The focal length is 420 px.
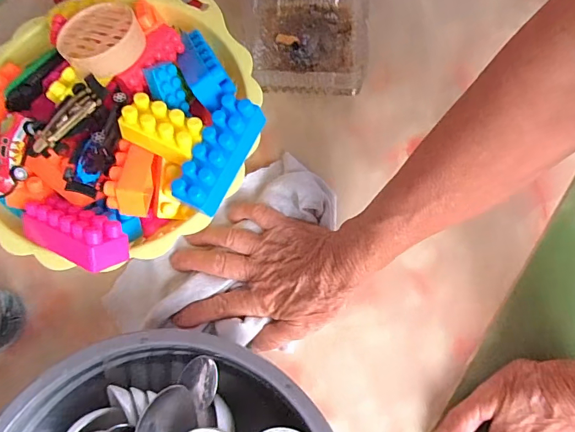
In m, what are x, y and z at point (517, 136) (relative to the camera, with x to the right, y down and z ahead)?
(0.126, -0.043, 0.230)

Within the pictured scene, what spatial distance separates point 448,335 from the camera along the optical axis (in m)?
0.351

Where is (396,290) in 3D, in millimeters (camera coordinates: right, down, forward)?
(93, 63, 359)

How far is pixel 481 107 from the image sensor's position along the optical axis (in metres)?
0.236

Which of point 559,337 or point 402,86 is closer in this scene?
point 559,337

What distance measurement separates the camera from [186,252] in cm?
36.2

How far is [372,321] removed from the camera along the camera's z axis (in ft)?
1.163

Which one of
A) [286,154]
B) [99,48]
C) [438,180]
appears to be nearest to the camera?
[438,180]

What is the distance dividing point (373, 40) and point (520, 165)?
0.747 feet

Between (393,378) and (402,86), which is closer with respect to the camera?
(393,378)

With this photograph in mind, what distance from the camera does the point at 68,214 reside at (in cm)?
30.3

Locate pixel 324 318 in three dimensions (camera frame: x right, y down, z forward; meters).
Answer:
(0.028, 0.077, 0.319)

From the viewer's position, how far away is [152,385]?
326mm

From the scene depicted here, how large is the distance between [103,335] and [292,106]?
10.61 inches

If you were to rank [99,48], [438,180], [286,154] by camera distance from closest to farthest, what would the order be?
[438,180]
[99,48]
[286,154]

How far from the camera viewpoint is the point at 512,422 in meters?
0.302

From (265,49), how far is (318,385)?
12.51 inches

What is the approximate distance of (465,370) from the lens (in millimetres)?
341

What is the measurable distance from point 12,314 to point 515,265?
44.2cm

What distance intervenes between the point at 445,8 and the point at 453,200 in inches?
10.53

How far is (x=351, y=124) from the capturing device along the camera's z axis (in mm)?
406

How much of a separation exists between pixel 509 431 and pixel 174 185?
0.971 ft

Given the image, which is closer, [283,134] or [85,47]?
[85,47]
